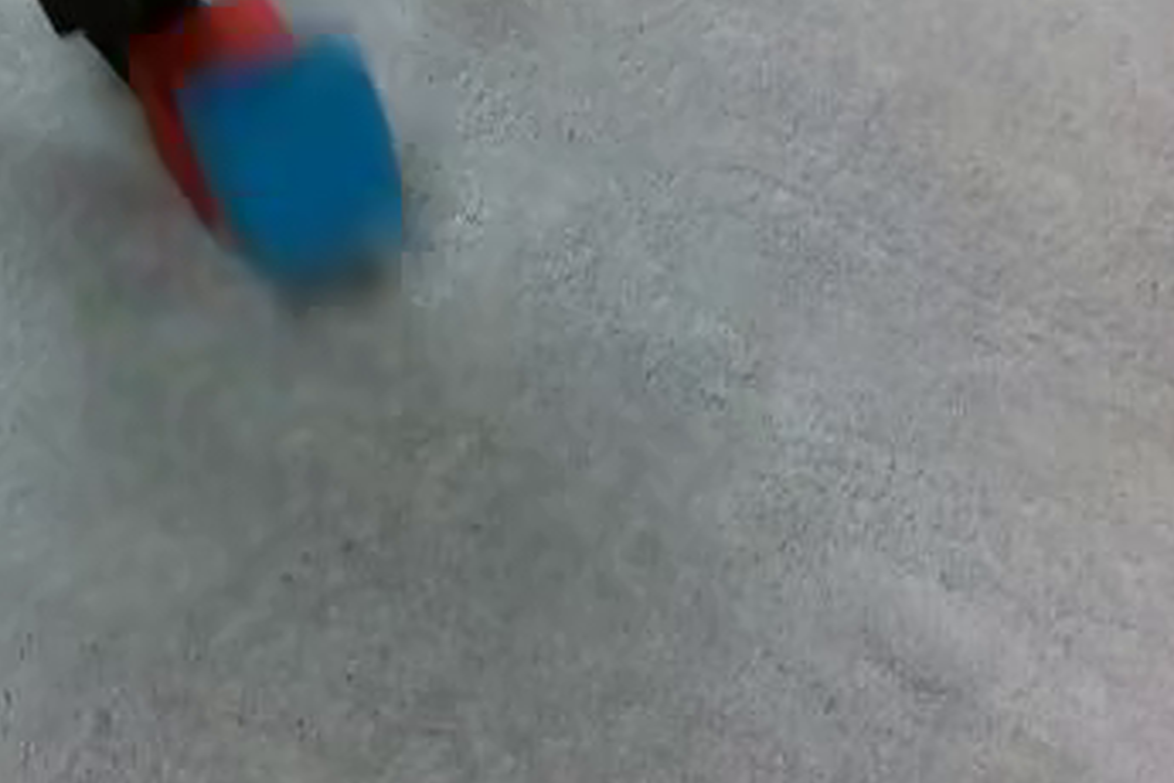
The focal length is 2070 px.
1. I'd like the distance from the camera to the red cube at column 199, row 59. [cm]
It's about 50.5 cm away.
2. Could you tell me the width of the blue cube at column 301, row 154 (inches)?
Probably around 1.8 in.
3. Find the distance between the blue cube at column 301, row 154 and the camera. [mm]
485 mm or so.
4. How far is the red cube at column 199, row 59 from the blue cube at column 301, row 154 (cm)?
4.1 cm
